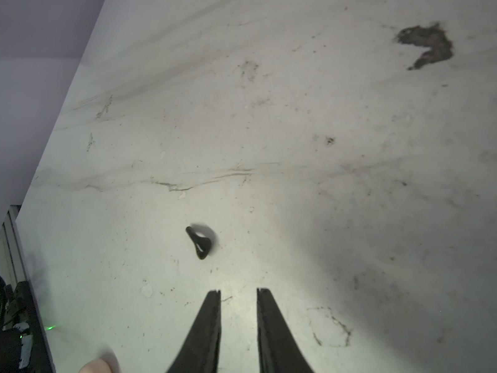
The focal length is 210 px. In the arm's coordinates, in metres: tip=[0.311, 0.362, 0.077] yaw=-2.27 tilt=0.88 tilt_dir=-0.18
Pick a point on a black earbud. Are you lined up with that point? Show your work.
Black earbud: at (201, 242)
Spot straight below the gripper: (281, 283)
Offset right in the picture: about -0.064 m
Offset up in the picture: about 0.025 m
Picture right, in the arm's axes = (cos(yaw), sin(yaw)) = (cos(-2.27), sin(-2.27)) = (-0.644, -0.765)
Picture up, in the arm's axes = (-sin(yaw), cos(yaw)) = (0.765, -0.644)
Move = offset right * picture right + offset up * picture up = -0.064 * (-0.644, -0.765) + 0.025 * (0.765, -0.644) = (0.060, 0.033) m
New position = tip + move = (0.311, 0.362) + (0.060, 0.033) = (0.371, 0.395) m
Length of the move = sqrt(0.060^2 + 0.033^2) = 0.068 m
Lined up (within 0.02 m)? 0.068 >= 0.02, so no
